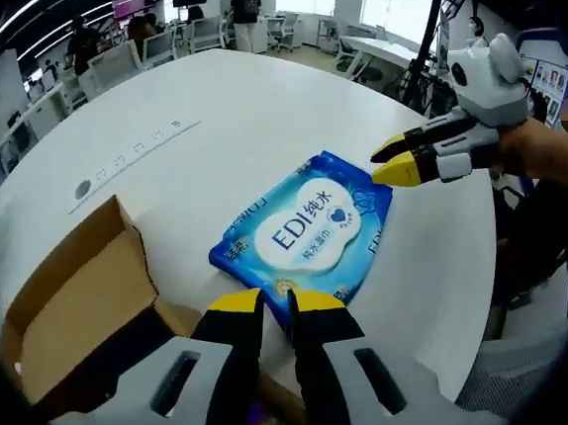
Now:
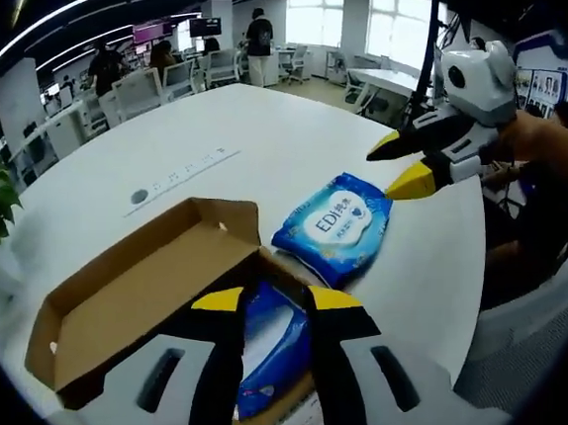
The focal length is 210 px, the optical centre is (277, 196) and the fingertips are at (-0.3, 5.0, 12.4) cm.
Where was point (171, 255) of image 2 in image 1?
[99, 270]
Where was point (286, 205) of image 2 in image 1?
[241, 197]
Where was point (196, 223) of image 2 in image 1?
[120, 232]
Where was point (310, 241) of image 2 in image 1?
[261, 265]
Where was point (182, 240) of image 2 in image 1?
[108, 252]
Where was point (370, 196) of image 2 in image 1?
[360, 187]
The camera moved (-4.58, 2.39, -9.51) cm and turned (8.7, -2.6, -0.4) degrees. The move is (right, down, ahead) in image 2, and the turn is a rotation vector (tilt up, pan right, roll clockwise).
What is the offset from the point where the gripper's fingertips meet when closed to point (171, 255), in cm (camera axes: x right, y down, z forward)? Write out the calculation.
Match in image 1: (99, 270)
Lens distortion: too large to triangulate
Depth: about 22.0 cm
Right of the camera: about -12.6 cm
Down from the camera: about 7.0 cm
Offset = (right, down, depth) - fingertips = (-12.6, 7.0, 22.0) - (-0.3, 5.0, 12.4) = (-12.3, 2.0, 9.6) cm
Between the fingers? no
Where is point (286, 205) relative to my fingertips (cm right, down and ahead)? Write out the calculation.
Match in image 1: (241, 197)
Lens distortion: small
Without the rotation = (241, 197) rotated by (-8.7, 2.6, 0.4) degrees = (250, 229)
Shift in x = 250 - 286 = -36 px
Pixels from centre = 250 - 277 = -27 px
Depth = (focal length * move right - pixels from centre * move ahead) / shift = (210 * (-4.58) - (-27) * (-9.51)) / (-36) = (-961.8 - 256.77) / (-36) = -1218.57 / (-36) = 33.8 cm
Right of the camera = (x - centre x) * depth / focal length = (286 - 277) * 33.8 / 210 = 1.4 cm
Down from the camera = (y - centre y) * depth / focal length = (205 - 196) * 33.8 / 210 = 1.4 cm
Offset = (right, down, depth) - fingertips = (1.4, 1.4, 33.8) - (-0.3, 5.0, 12.4) = (1.7, -3.6, 21.4) cm
Between the fingers? no
